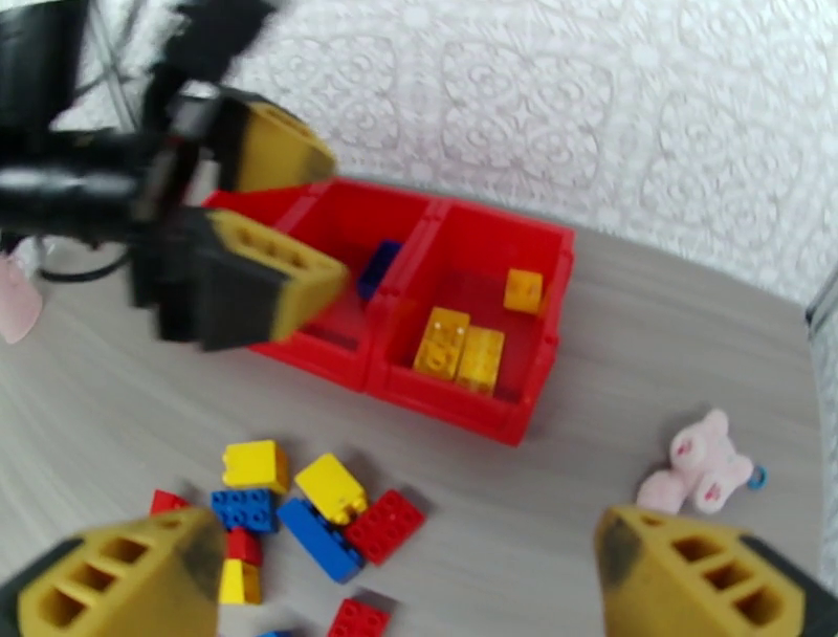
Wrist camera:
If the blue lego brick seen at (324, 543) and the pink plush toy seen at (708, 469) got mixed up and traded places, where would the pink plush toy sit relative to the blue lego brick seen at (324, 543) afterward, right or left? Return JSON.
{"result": "left"}
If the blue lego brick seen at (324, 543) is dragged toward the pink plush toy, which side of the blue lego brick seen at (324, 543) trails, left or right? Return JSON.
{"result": "left"}
